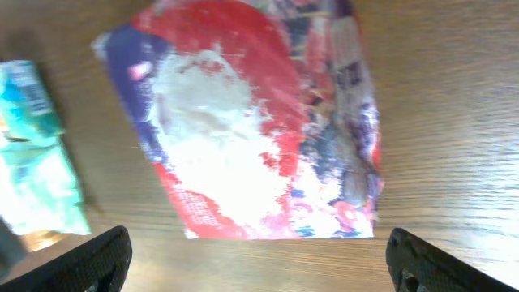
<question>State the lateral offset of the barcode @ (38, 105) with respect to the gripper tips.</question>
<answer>212 millimetres to the left</answer>
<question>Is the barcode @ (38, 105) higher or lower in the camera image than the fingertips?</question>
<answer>higher</answer>
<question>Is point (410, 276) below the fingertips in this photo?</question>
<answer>yes</answer>
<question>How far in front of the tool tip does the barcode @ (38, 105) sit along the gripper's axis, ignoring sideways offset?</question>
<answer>around 171 millimetres</answer>
